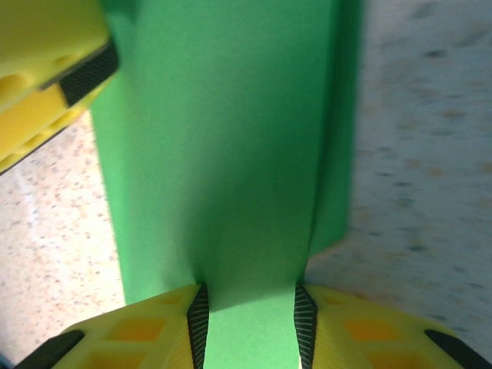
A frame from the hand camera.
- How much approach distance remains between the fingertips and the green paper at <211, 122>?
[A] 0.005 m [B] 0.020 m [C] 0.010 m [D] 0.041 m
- B
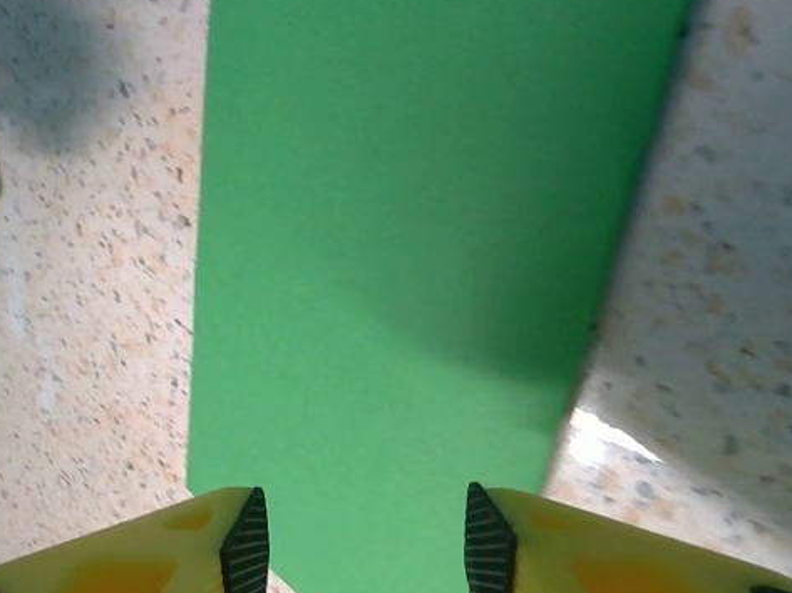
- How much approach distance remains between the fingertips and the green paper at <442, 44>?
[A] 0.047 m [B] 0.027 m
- A
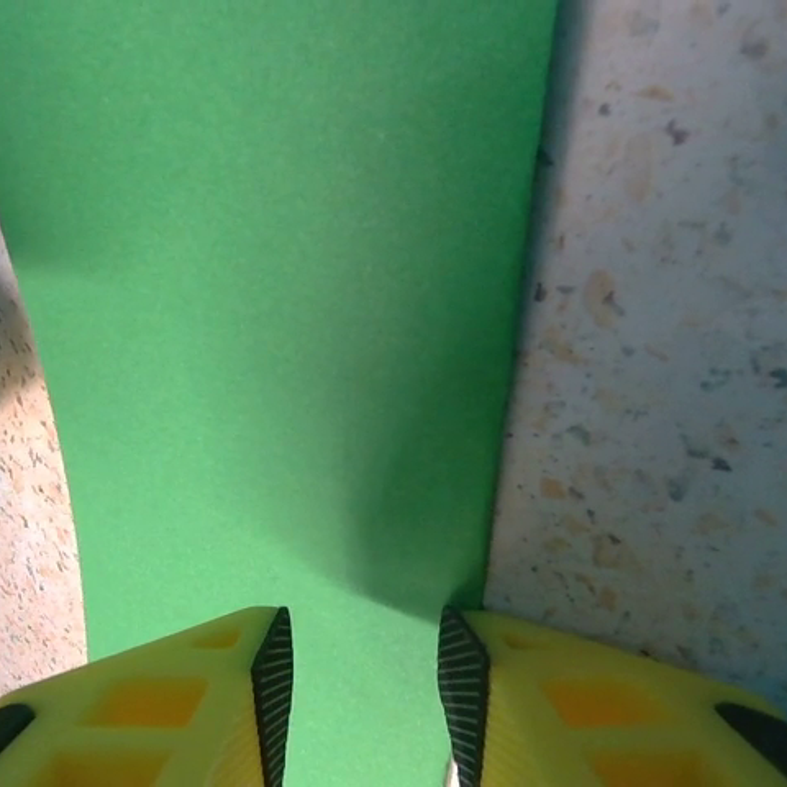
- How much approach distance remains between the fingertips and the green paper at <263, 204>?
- 0.021 m
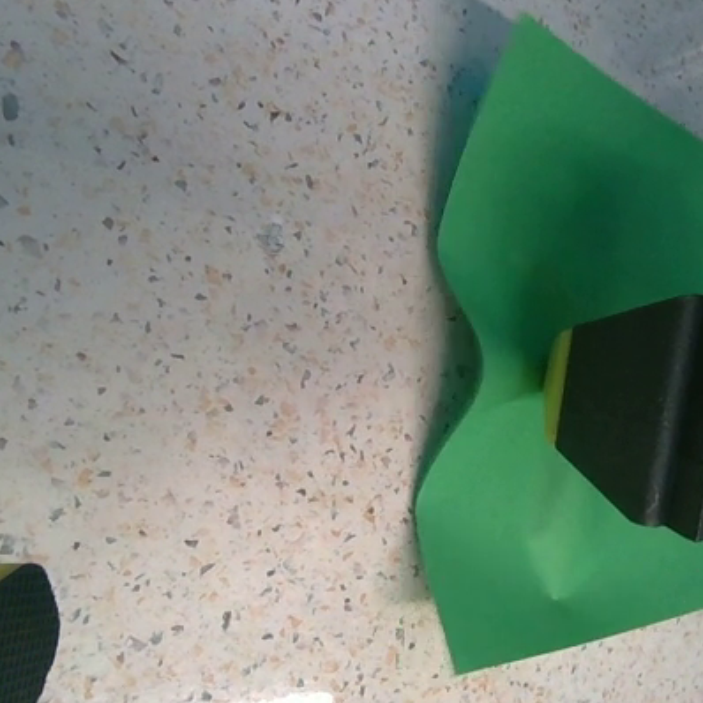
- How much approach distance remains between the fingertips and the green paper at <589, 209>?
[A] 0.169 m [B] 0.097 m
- A
